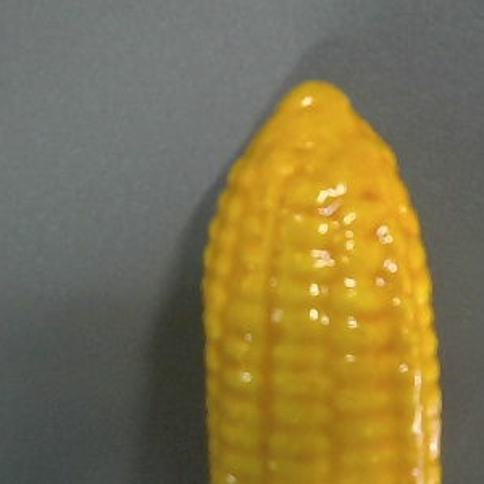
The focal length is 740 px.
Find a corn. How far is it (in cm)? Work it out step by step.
Position in the image: (326, 368)
Opposite edges: (205, 341), (435, 336)
Apparent size = √((435 − 205)² + (341 − 336)²) = 230 px
Physical size ≈ 3.9 cm
Depth = focal length × physical size / apparent size = 740 × 3.9 / 230 = 12.5 cm
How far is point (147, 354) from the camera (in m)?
0.154
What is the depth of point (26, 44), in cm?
14.3
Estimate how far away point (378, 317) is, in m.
0.120
